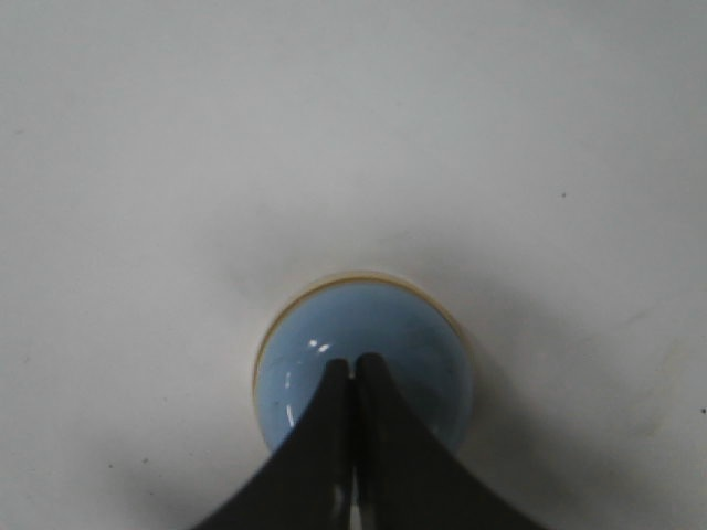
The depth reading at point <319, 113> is 0.17 meters.
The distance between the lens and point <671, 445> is 0.17 meters.
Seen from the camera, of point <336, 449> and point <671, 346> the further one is point <671, 346>.
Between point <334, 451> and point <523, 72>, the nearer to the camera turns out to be point <334, 451>.
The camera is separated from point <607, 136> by 0.17 meters.
